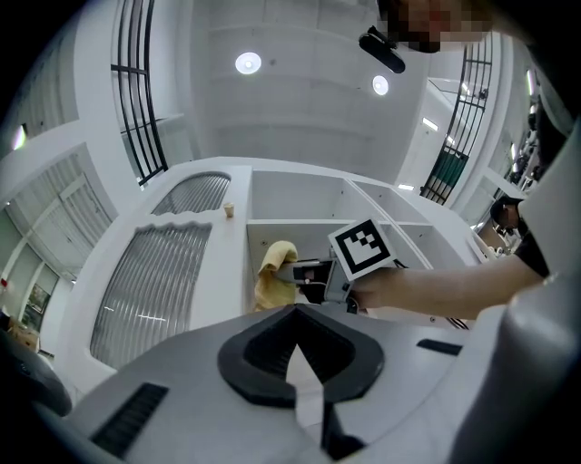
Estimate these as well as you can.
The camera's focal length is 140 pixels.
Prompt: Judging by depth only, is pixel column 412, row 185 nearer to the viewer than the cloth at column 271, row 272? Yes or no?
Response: no

